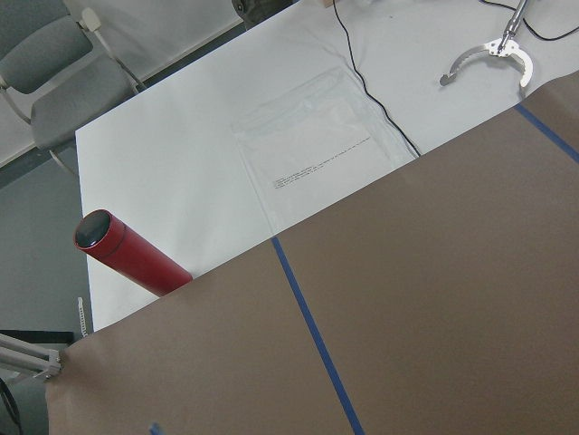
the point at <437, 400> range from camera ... 45.6 cm
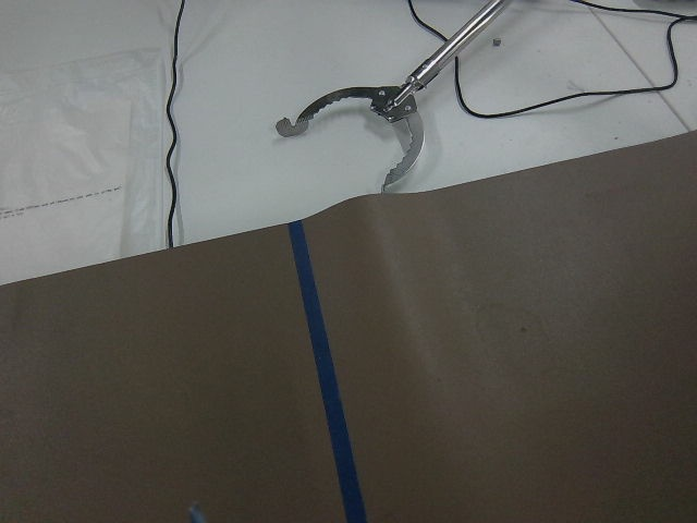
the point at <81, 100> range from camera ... 59.9 cm
